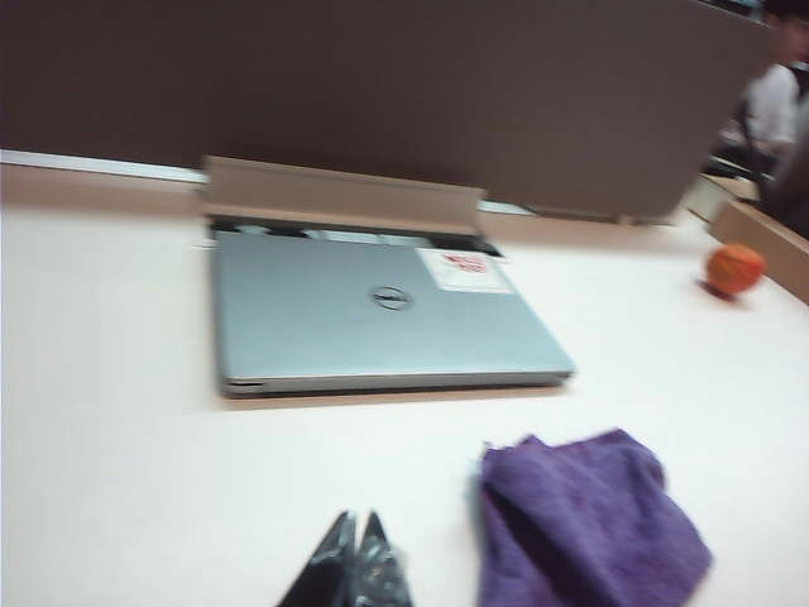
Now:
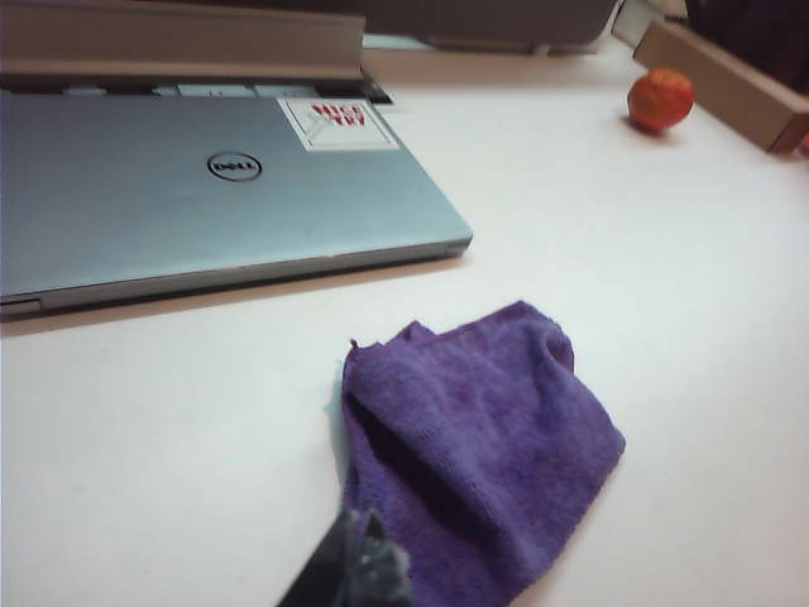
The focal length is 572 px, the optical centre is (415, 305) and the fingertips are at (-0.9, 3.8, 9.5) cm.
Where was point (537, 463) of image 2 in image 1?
[640, 564]
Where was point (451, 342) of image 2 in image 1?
[565, 453]
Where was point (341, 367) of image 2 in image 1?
[475, 463]
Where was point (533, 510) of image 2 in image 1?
[638, 600]
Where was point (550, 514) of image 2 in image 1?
[653, 604]
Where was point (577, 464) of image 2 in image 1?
[674, 568]
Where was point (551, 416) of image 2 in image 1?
[651, 527]
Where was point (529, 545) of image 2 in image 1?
out of view
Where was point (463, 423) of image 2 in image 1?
[580, 519]
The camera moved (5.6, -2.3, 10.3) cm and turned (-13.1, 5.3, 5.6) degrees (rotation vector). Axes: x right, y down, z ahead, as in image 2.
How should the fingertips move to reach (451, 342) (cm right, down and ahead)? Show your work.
Same point in image 1: (565, 453)
Lens distortion: small
Without the rotation = (565, 453) rotated by (13.1, -5.3, -5.6) degrees = (513, 306)
Parallax in x = 513 − 451 = 62 px
Pixels from centre = 513 − 415 = 98 px
Depth = (focal length × move right − pixels from centre × move ahead) / parallax = (572 × 5.6 − 98 × 10.3) / 62 = (3203.2 − 1009.4) / 62 = 2193.8 / 62 = 35.4 cm
Right of the camera = (x − centre x) × depth / focal length = (451 − 415) × 35.4 / 572 = 2.2 cm
Down from the camera = (y − centre y) × depth / focal length = (342 − 305) × 35.4 / 572 = 2.3 cm
From the fingertips = (right, down, depth) − fingertips = (2.2, 2.3, 35.4) − (-0.9, 3.8, 9.5) = (3.1, -1.5, 25.9) cm
Between the fingers? no
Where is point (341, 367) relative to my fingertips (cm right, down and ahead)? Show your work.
Same point in image 1: (475, 463)
Lens distortion: small
Without the rotation = (475, 463) rotated by (13.1, -5.3, -5.6) degrees = (429, 324)
Parallax in x = 429 − 341 = 88 px
Pixels from centre = 429 − 415 = 14 px
Depth = (focal length × move right − pixels from centre × move ahead) / parallax = (572 × 5.6 − 14 × 10.3) / 88 = (3203.2 − 144.2) / 88 = 3059 / 88 = 34.8 cm
Right of the camera = (x − centre x) × depth / focal length = (341 − 415) × 34.8 / 572 = -4.5 cm
Down from the camera = (y − centre y) × depth / focal length = (367 − 305) × 34.8 / 572 = 3.8 cm
From the fingertips = (right, down, depth) − fingertips = (-4.5, 3.8, 34.8) − (-0.9, 3.8, 9.5) = (-3.6, 0.0, 25.3) cm
Between the fingers? no
